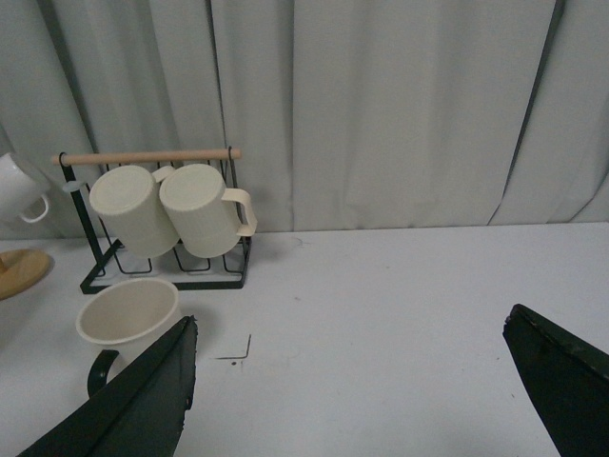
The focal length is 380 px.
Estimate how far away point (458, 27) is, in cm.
47.0
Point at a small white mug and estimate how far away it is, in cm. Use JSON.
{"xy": [124, 197], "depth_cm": 43.0}
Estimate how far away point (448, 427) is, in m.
0.347
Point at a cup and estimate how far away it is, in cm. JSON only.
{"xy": [24, 185], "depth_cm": 49.3}
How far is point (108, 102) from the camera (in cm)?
50.8
